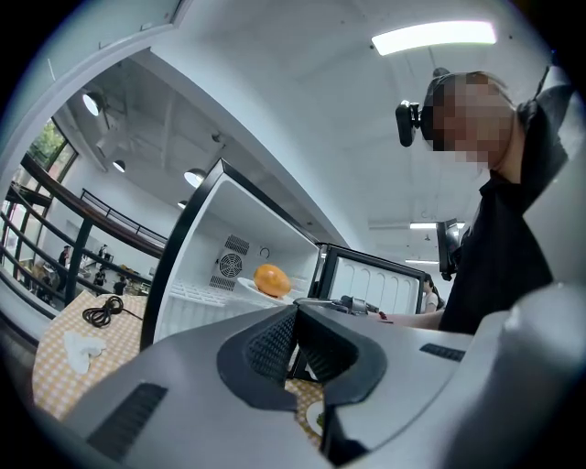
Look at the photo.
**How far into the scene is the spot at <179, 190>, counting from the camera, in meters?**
3.071 meters

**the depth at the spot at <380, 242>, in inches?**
182.7 inches

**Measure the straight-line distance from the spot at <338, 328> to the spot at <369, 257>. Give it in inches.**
17.5 inches

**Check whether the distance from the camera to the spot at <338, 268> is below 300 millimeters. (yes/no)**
No

